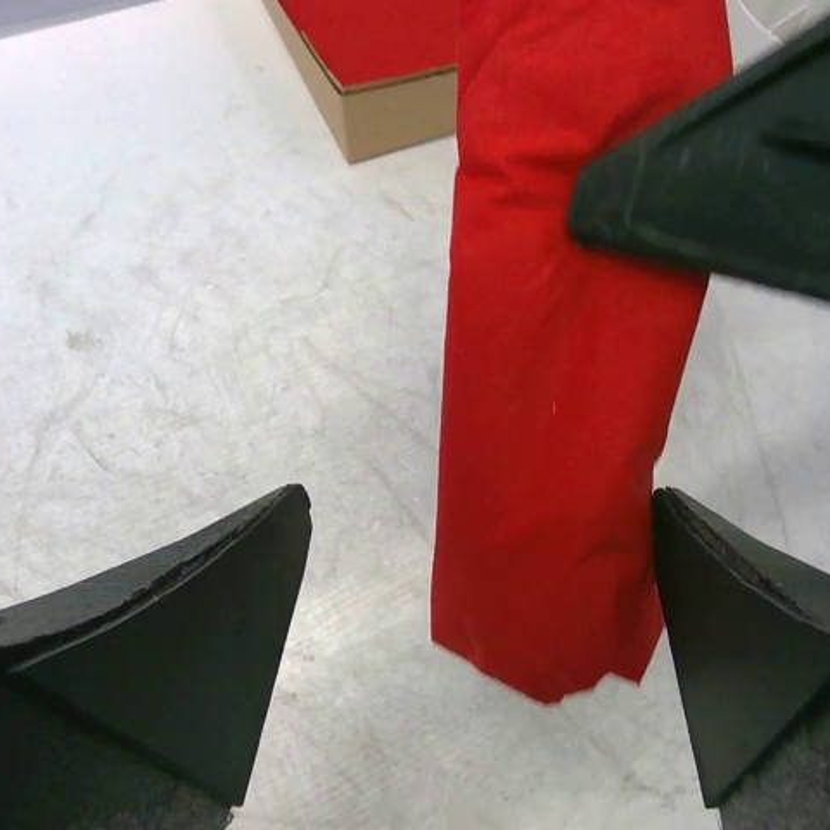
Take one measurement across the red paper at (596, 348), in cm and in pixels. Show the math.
True size ≈ 4.6 cm
Endpoints: (446, 341), (686, 353)
Size in pixels = √((686 - 446)² + (353 - 341)²) = 240 px
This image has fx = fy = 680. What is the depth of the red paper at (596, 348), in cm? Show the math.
Distance = focal length · true size / size in pixels = 680 · 4.6 / 240 = 13.0 cm
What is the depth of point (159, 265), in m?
0.430
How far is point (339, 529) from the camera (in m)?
0.383
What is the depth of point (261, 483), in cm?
38.8
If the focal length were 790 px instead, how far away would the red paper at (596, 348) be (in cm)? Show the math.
Distance = focal length · true size / size in pixels = 790 · 4.6 / 240 = 15.1 cm
